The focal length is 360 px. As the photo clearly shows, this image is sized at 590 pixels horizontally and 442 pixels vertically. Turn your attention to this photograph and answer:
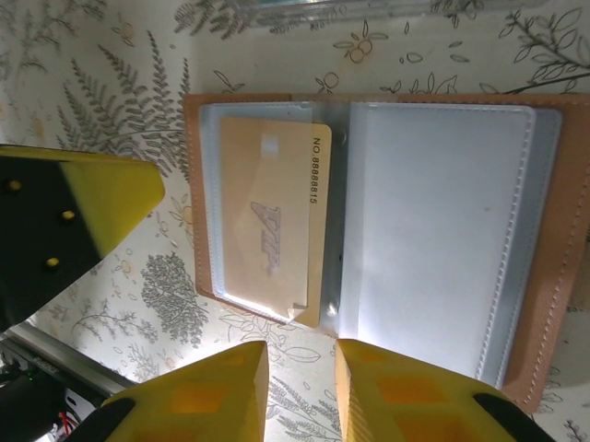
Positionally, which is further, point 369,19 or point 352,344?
point 369,19

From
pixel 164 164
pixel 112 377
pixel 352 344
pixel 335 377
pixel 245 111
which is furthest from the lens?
pixel 112 377

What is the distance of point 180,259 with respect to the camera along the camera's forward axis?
0.688 ft

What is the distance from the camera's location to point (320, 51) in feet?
0.440

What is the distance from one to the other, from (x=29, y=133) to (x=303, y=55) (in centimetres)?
23.8

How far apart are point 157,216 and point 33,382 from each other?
0.272m

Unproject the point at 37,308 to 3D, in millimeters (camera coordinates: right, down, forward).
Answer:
(-87, 29, 119)

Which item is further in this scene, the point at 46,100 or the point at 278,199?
the point at 46,100

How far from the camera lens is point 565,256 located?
0.108 meters

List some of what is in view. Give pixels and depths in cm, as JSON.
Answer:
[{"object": "card holder", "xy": [442, 230], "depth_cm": 11.7}]

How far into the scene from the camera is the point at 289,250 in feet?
0.498

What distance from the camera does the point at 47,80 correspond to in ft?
0.768

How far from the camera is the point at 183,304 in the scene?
220 millimetres

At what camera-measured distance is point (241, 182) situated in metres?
0.156

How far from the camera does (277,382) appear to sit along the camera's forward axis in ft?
0.632

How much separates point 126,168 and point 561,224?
0.479 ft

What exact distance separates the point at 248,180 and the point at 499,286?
0.102 metres

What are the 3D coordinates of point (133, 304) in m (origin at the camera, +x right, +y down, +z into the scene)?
(-0.115, 0.059, 0.250)
